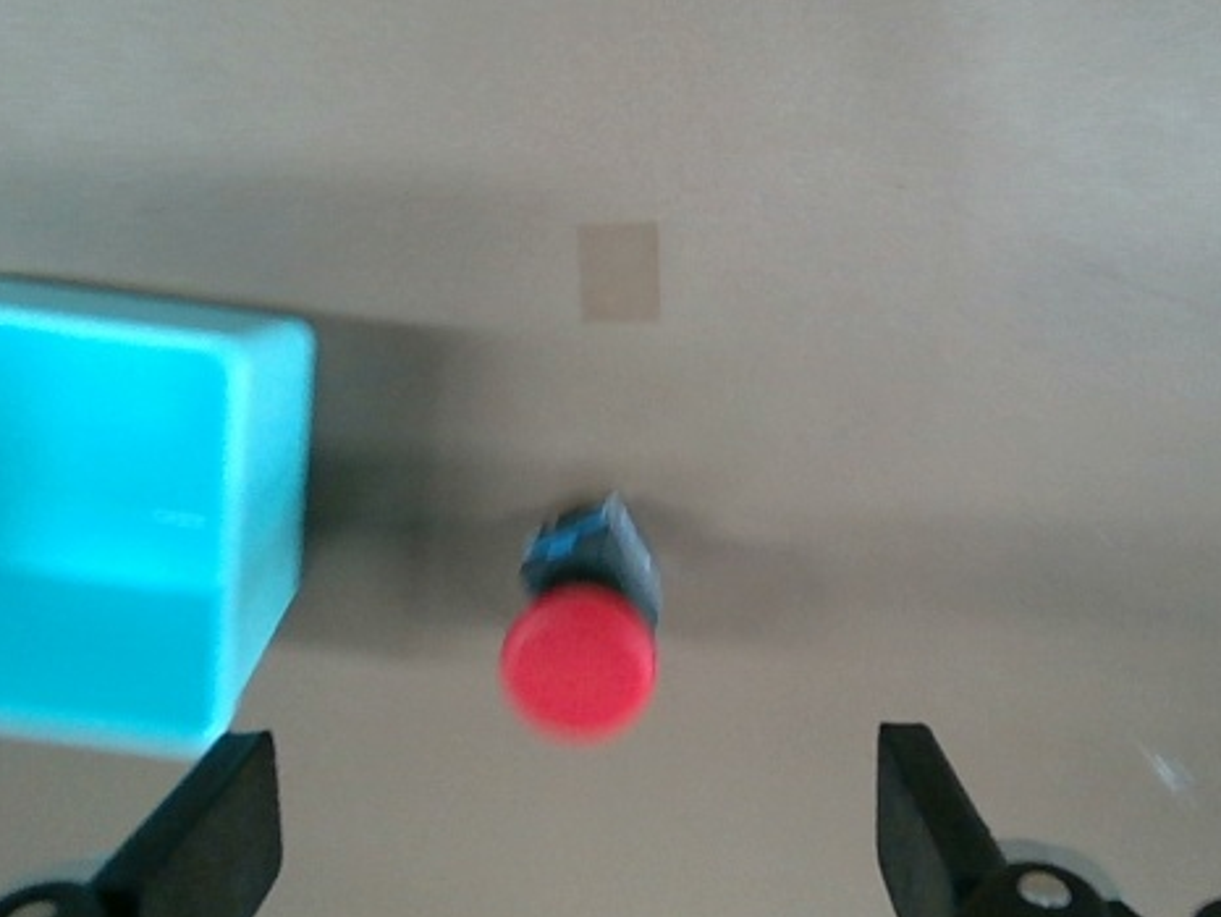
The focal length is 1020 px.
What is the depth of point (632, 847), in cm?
34.1
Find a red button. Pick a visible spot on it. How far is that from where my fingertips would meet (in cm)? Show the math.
Where the fingertips would meet: pixel (583, 751), depth: about 16.4 cm
Red button: pixel (577, 658), depth: about 24.6 cm
Forward = object depth - fingertip depth = 24.6 - 16.4 = 8.2 cm
Right of the fingertips: about -0.7 cm
Down from the fingertips: about 0.8 cm
Distance = sqrt(forward^2 + right^2 + down^2) = sqrt(8.2^2 + (-0.7)^2 + 0.8^2) = 8.3 cm
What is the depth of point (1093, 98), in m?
0.29
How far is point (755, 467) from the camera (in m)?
0.31
